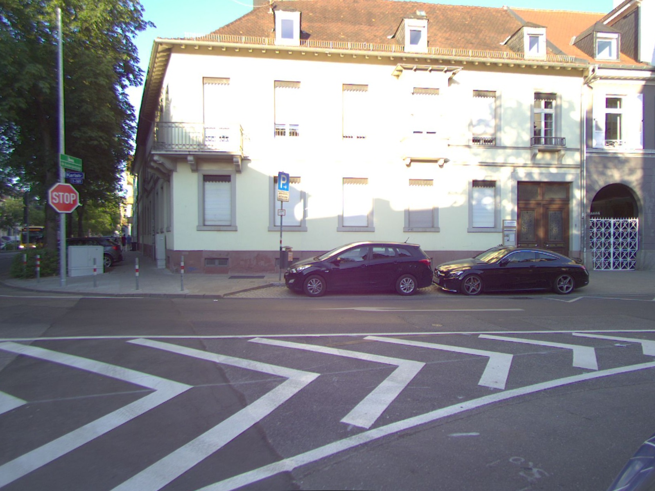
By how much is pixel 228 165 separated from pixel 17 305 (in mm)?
8210

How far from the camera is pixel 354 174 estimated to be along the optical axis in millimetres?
15967

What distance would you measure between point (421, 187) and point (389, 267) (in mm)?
5991

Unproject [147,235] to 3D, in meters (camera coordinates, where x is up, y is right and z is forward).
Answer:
(0.71, -13.20, 29.95)

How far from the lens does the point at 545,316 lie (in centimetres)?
813

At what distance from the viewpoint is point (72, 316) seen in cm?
783

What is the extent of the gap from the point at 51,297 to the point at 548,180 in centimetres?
1814

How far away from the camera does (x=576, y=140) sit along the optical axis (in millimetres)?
16880

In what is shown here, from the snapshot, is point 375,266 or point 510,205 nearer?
point 375,266

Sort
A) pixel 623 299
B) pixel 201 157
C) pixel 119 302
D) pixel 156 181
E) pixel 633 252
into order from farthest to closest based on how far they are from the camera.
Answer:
pixel 156 181, pixel 633 252, pixel 201 157, pixel 623 299, pixel 119 302

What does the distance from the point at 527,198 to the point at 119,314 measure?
15658 mm

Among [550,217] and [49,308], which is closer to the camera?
[49,308]

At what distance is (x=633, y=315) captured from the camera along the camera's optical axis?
26.7 ft

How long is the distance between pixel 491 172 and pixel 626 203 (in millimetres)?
7995

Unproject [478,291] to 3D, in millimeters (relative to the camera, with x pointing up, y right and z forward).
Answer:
(-1276, 4378, 11743)

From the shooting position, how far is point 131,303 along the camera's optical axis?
9.51m

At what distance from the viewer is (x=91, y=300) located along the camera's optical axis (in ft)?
33.3

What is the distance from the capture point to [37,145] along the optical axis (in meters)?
16.3

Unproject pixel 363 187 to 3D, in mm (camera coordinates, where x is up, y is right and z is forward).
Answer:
(2240, 1442, 16242)

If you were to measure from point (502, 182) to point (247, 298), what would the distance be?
11.6 m

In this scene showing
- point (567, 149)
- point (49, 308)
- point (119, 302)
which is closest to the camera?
point (49, 308)

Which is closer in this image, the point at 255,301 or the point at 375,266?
the point at 255,301

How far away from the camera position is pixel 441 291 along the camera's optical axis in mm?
12344
